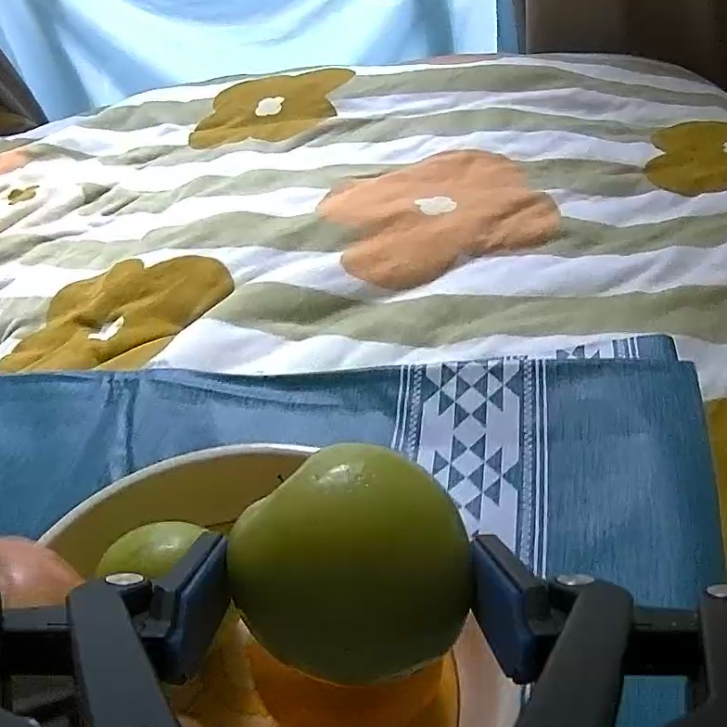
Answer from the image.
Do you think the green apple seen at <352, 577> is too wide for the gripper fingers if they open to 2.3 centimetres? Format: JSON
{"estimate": true}
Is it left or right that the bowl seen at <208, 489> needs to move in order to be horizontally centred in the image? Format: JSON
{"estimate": "right"}
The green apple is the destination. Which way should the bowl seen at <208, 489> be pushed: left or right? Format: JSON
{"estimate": "right"}
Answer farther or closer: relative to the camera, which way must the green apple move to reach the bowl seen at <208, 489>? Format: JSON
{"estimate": "farther"}
